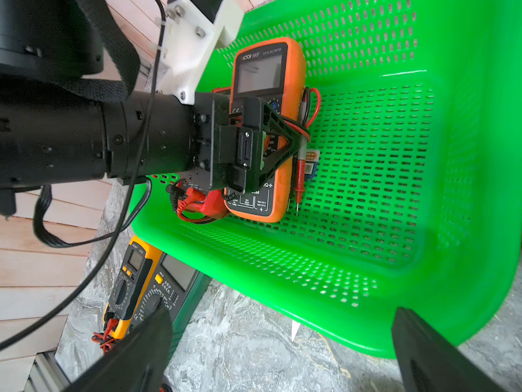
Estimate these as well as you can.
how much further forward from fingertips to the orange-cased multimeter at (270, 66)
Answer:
Along where the gripper points, the separation between its tips and the orange-cased multimeter at (270, 66) is 21 centimeters.
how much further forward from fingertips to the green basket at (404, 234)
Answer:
Along where the gripper points, the separation between its tips and the green basket at (404, 234) is 12 centimeters.
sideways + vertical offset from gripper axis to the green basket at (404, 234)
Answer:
The in-plane displacement from the gripper axis to the green basket at (404, 234) amounts to 11 centimeters right and 4 centimeters down.
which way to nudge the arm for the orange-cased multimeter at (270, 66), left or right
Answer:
To center on the orange-cased multimeter at (270, 66), the arm must translate left.
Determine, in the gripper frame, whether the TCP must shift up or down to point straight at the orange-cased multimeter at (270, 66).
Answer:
In the gripper's own frame, the vertical direction toward the orange-cased multimeter at (270, 66) is up.
